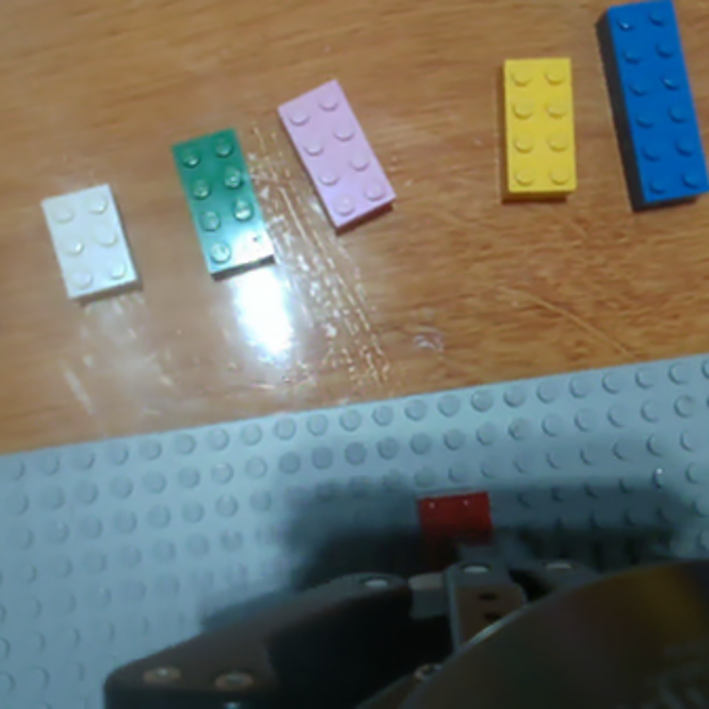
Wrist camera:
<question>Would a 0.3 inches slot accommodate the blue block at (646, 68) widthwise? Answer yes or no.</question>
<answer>no</answer>
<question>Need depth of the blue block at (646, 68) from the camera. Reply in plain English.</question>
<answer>The distance from the camera to the blue block at (646, 68) is 9.0 inches.</answer>
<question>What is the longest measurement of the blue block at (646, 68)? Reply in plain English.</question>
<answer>The actual length of the blue block at (646, 68) is close to 1.9 inches.</answer>
